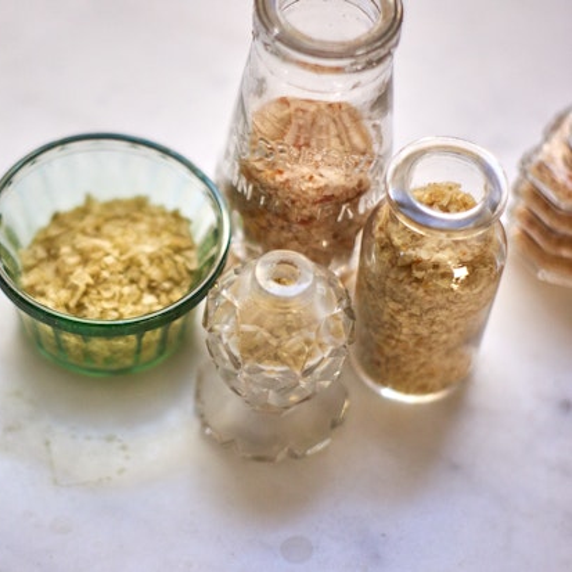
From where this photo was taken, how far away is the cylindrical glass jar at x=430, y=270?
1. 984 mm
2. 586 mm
2
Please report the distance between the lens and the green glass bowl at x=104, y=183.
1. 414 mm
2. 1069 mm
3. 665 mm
3
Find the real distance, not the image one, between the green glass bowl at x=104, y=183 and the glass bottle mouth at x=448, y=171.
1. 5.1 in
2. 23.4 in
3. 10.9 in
1
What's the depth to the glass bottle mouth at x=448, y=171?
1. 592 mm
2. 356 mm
1
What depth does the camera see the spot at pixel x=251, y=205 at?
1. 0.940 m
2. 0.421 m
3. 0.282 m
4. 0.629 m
4
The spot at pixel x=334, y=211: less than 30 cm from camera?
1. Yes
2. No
2
